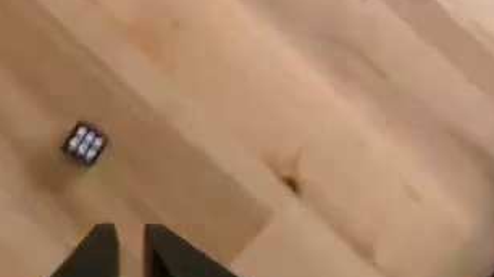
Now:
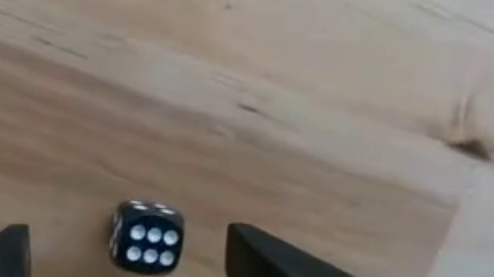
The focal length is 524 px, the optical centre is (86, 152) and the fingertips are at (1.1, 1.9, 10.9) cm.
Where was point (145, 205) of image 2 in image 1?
[91, 123]
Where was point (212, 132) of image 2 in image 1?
[145, 108]
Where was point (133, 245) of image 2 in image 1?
[75, 137]
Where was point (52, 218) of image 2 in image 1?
[37, 116]
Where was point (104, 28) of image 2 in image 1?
[108, 30]
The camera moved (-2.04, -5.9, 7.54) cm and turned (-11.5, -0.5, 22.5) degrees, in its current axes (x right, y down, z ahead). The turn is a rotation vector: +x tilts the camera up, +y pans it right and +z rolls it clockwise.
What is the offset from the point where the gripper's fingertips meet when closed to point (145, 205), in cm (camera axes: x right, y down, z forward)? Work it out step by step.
In image 1: (91, 123)
Lens distortion: small
Corrected for the turn = (91, 123) rotated by (11.5, 0.5, -22.5) degrees = (63, 17)
Shift in y = 17 − 205 = -188 px
Pixels from centre = 17 − 152 = -135 px
Depth = (focal length × move down − pixels from centre × move ahead) ÷ shift = (524 × (-5.9) − (-135) × 7.54) ÷ (-188) = (-3091.6 − (-1017.9)) ÷ (-188) = -2073.7 ÷ (-188) = 11.0 cm
Right of the camera = (x − centre x) × depth ÷ focal length = (145 − 86) × 11.0 ÷ 524 = 1.2 cm
Down from the camera = (y − centre y) × depth ÷ focal length = (205 − 152) × 11.0 ÷ 524 = 1.1 cm
Offset = (right, down, depth) − fingertips = (1.2, 1.1, 11.0) − (1.1, 1.9, 10.9) = (0.1, -0.8, 0.1) cm
Would the fingertips close on that exact spot? yes
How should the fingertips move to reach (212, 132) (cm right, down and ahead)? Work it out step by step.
In image 1: (145, 108)
Lens distortion: small
Corrected for the turn = (145, 108) rotated by (11.5, 0.5, -22.5) degrees = (109, -20)
Shift in y = -20 − 132 = -152 px
Pixels from centre = -20 − 152 = -172 px
Depth = (focal length × move down − pixels from centre × move ahead) ÷ shift = (524 × (-5.9) − (-172) × 7.54) ÷ (-152) = (-3091.6 − (-1296.88)) ÷ (-152) = -1794.72 ÷ (-152) = 11.8 cm
Right of the camera = (x − centre x) × depth ÷ focal length = (212 − 86) × 11.8 ÷ 524 = 2.8 cm
Down from the camera = (y − centre y) × depth ÷ focal length = (132 − 152) × 11.8 ÷ 524 = -0.5 cm
Offset = (right, down, depth) − fingertips = (2.8, -0.5, 11.8) − (1.1, 1.9, 10.9) = (1.7, -2.4, 0.9) cm
Would the fingertips close on that exact spot? no
